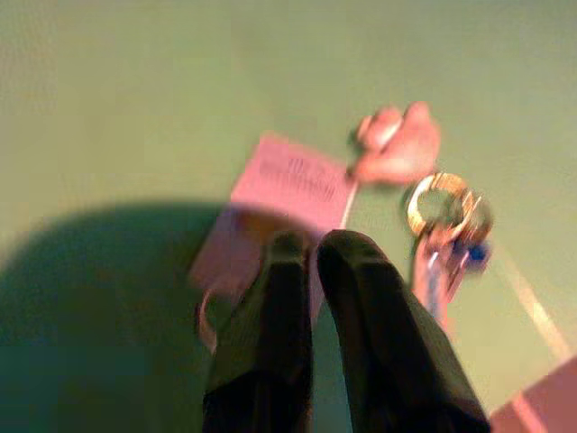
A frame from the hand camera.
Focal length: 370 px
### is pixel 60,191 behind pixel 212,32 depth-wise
No.

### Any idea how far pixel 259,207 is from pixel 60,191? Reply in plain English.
Straight-line distance, pixel 259,207 to pixel 60,191: 8.3 centimetres.

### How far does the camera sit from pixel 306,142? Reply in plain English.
Pixel 306,142 has a depth from the camera of 18.9 centimetres.

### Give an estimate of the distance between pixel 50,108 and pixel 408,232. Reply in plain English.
The real-world distance between pixel 50,108 and pixel 408,232 is approximately 17.9 centimetres.

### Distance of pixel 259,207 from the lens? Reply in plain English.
The camera is separated from pixel 259,207 by 16.7 centimetres.

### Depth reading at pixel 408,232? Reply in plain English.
Pixel 408,232 lies at roughly 18.0 centimetres from the camera.

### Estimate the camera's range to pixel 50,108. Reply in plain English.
From where the picture was taken, pixel 50,108 is about 16.9 centimetres away.

